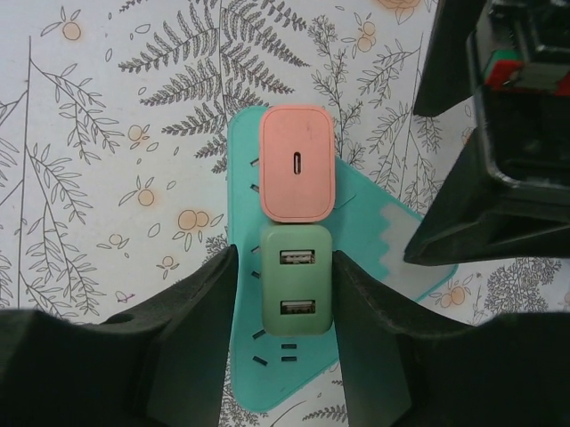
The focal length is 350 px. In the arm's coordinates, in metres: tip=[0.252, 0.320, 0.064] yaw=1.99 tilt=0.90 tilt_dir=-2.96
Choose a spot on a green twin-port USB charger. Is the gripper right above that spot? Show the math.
Green twin-port USB charger: at (296, 251)
Spot straight below the gripper: (282, 257)
Error right in the picture ≈ -0.002 m
Error up in the picture ≈ 0.005 m
Picture right, in the arm's axes = (cos(yaw), sin(yaw)) = (cos(1.99), sin(1.99)) = (-0.407, 0.913)
Picture up, in the arm's axes = (-sin(yaw), cos(yaw)) = (-0.913, -0.407)
Move = error right × picture right + error up × picture up = -0.002 × (-0.407, 0.913) + 0.005 × (-0.913, -0.407) = (-0.004, -0.004) m
New position = tip + move = (0.252, 0.320) + (-0.004, -0.004) = (0.248, 0.316) m
Distance to move = √((-0.004)² + (-0.004)²) = 0.006 m
Lined up (within 0.02 m)? 0.006 < 0.02, so yes
